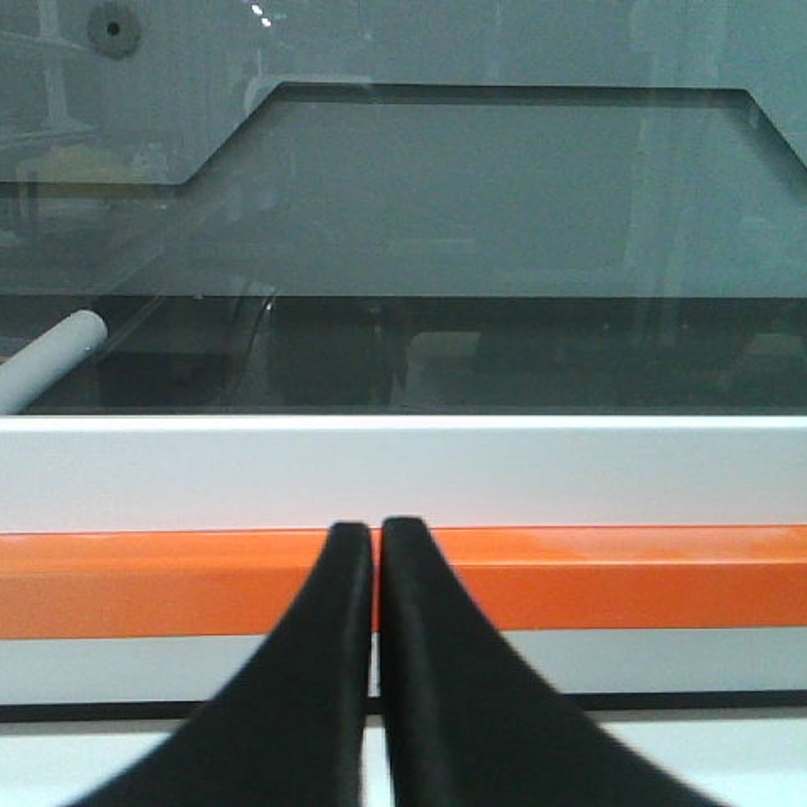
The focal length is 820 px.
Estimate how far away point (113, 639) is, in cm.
24.4
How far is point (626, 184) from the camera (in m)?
0.949
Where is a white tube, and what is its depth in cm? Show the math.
Location: (56, 352)
Edges: (12, 358), (38, 395)
Apparent span = √((38 - 12)² + (395 - 358)²) = 45 px
Real span ≈ 3.3 cm
Distance from the camera = focal length · real span / apparent span = 820 · 3.3 / 45 = 60.1 cm
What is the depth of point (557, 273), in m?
0.981
